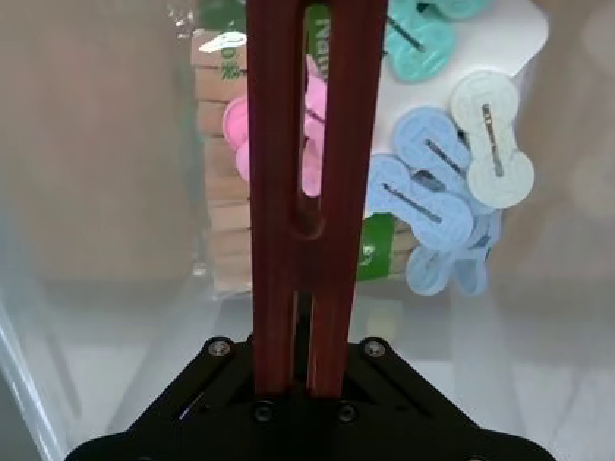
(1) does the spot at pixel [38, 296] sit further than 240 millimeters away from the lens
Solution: Yes
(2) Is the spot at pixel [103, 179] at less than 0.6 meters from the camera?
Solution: Yes
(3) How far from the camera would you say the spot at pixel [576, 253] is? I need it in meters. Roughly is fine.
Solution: Approximately 0.37 meters.
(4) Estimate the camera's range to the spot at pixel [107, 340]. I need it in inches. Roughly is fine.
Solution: 18 inches.
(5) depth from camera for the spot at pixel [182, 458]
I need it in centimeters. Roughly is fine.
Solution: Approximately 11 centimeters.
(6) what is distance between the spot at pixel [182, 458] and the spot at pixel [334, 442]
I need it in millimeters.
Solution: Straight line: 31 millimeters.
